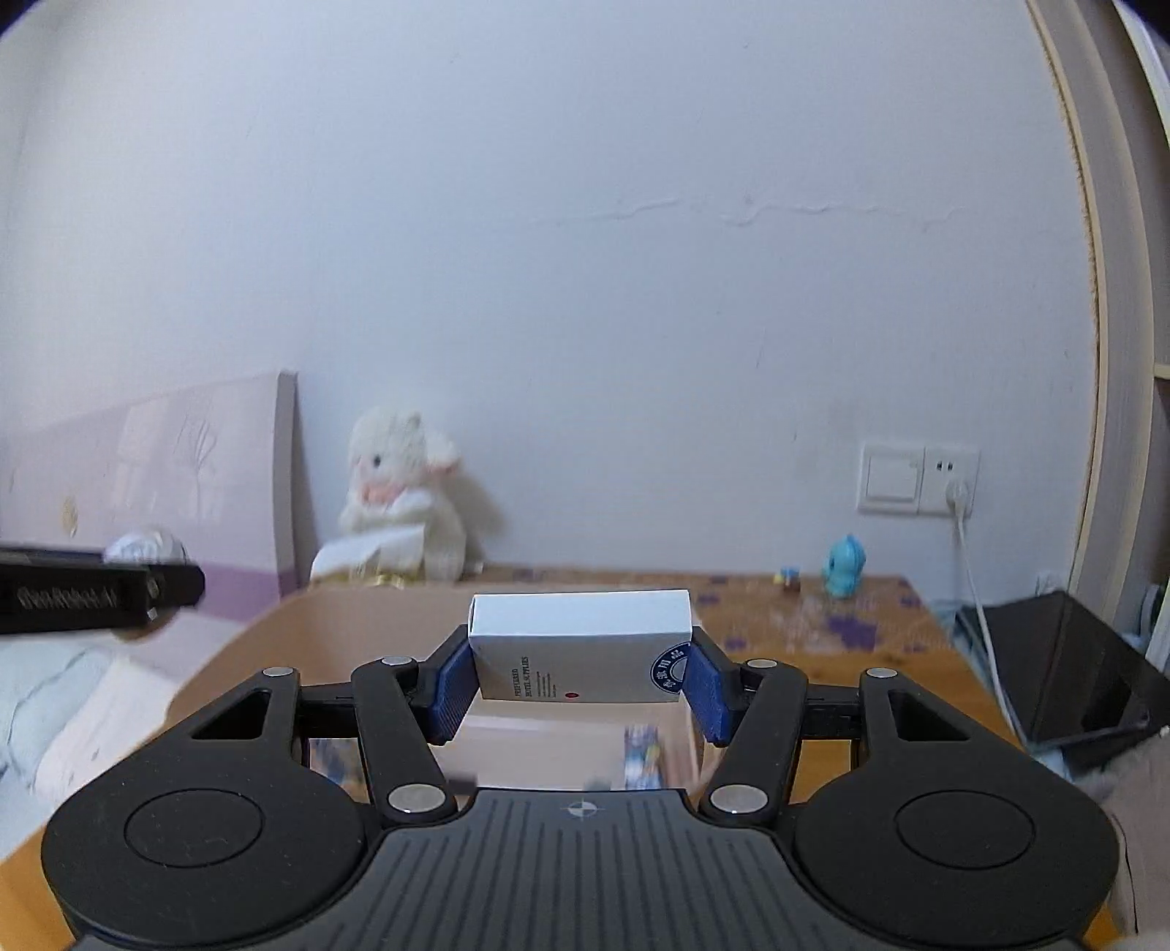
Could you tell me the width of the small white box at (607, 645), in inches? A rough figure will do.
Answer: 1
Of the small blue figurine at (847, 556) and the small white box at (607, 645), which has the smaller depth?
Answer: small white box
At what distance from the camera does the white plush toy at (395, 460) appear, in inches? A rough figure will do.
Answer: 24
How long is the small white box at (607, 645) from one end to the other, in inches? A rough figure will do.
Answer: 2
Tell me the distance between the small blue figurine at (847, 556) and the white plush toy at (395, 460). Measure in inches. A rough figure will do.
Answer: 21
